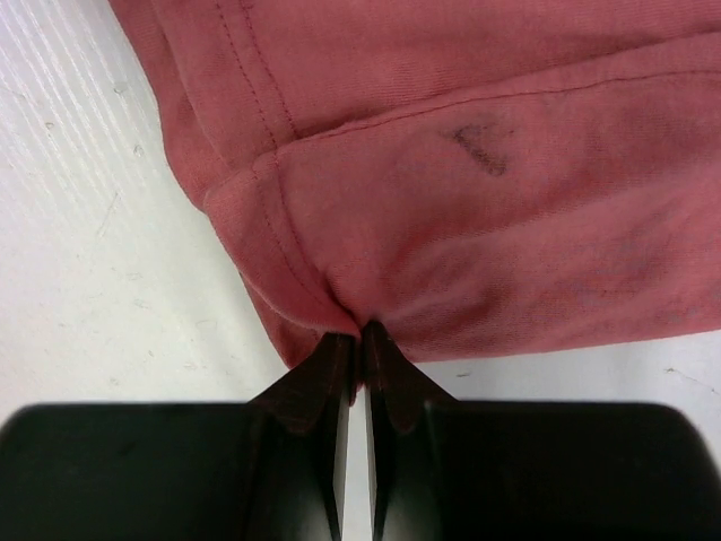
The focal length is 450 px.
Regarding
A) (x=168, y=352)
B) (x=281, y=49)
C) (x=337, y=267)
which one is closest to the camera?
(x=281, y=49)

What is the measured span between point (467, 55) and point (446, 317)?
0.075 meters

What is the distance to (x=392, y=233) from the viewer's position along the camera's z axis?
13.0cm

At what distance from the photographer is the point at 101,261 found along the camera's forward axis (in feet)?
0.484

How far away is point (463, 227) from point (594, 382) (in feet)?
0.256

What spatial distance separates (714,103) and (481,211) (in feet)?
0.204

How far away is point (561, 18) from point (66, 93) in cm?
13.2

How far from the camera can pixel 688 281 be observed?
131 mm

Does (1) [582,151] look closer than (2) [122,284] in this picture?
Yes

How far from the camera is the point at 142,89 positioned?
121 millimetres

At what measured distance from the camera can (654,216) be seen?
0.405 ft

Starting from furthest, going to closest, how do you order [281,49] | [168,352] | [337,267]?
[168,352] → [337,267] → [281,49]

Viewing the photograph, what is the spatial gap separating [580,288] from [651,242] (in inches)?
0.91

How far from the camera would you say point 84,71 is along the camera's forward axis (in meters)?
0.119

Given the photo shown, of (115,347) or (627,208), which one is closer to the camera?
(627,208)

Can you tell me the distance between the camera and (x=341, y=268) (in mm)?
134

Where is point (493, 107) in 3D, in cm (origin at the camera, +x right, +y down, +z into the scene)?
(3.5, -4.2, 11.5)

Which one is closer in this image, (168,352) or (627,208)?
(627,208)

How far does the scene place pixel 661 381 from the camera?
0.151 meters

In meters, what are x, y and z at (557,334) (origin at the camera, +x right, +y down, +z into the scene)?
(0.063, 0.020, 0.141)

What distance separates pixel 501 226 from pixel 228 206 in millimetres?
77

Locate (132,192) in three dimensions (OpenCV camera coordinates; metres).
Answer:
(-0.070, -0.024, 0.135)

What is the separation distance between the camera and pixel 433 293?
13.5 centimetres
